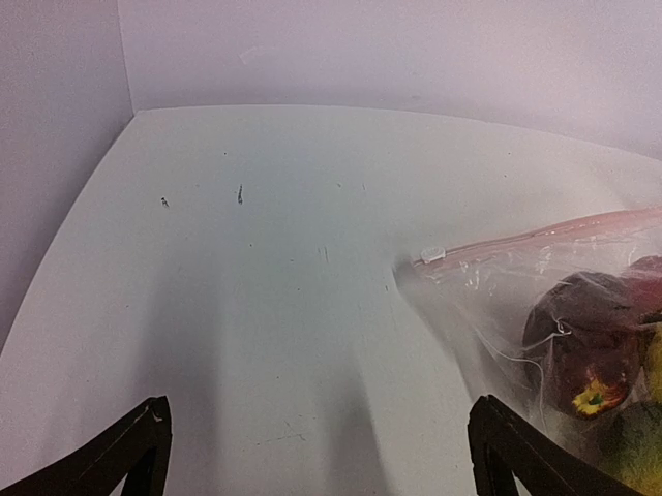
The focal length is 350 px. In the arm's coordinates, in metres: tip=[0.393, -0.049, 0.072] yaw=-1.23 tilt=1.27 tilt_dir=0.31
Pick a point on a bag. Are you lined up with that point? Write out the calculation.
Bag: at (545, 315)
Spot straight below the gripper: (307, 466)
Offset right in the image ≈ 0.157 m
Offset up in the image ≈ 0.082 m
Image right, in the arm's axes = (cos(yaw), sin(yaw)) = (cos(-1.23), sin(-1.23)) = (0.334, -0.942)
Image up, in the arm's axes = (-sin(yaw), cos(yaw)) = (0.942, 0.334)
Move = offset right · image right + offset up · image up = 0.157 · (0.334, -0.942) + 0.082 · (0.942, 0.334) = (0.130, -0.121) m
Goal = tip + move = (0.393, -0.049) + (0.130, -0.121) = (0.523, -0.170) m
Distance to move = √(0.130² + (-0.121)²) = 0.178 m
Lined up (within 0.02 m)? 0.178 ≥ 0.02, so no
